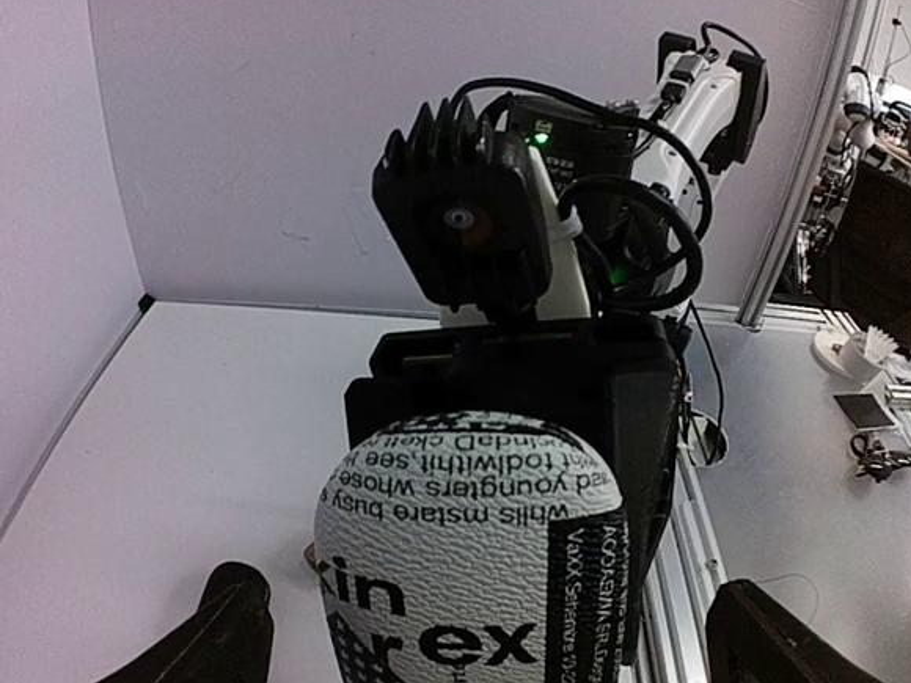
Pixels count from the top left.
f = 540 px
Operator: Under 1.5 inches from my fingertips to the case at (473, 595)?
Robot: Yes
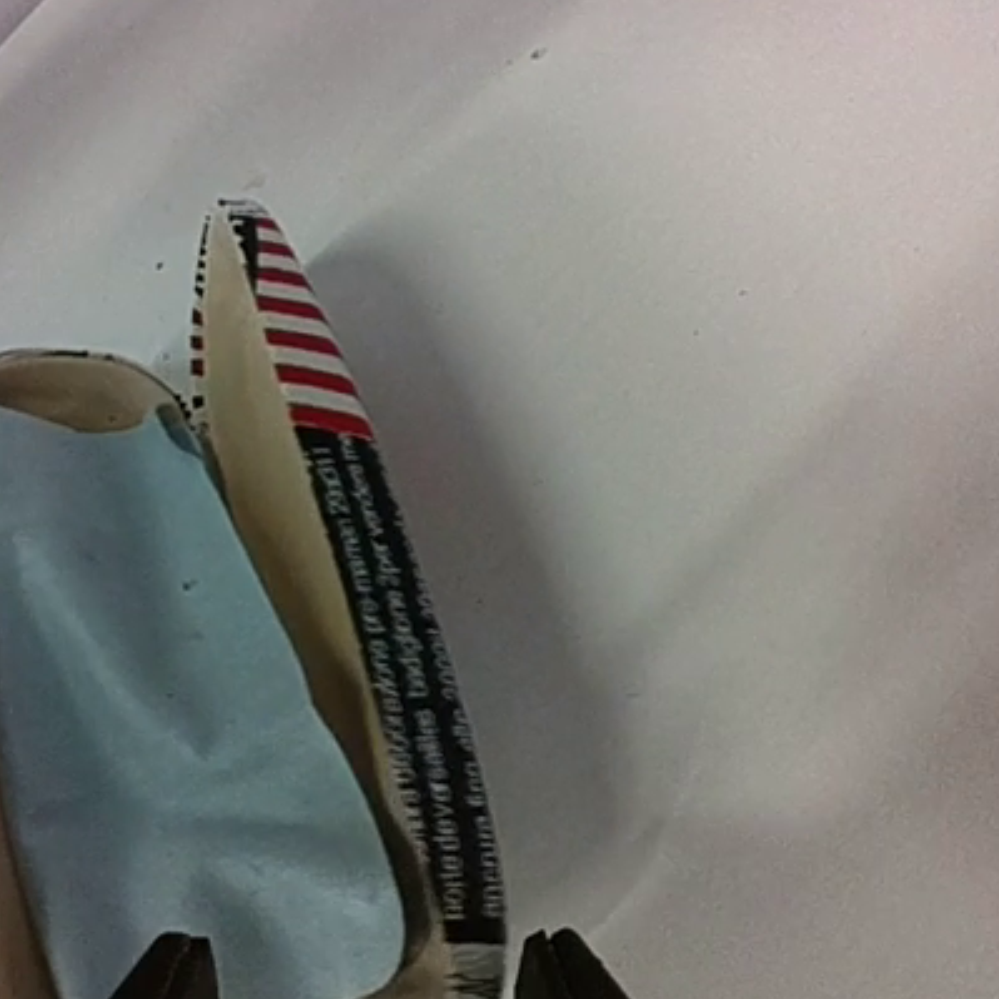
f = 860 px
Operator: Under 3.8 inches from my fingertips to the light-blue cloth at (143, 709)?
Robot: Yes
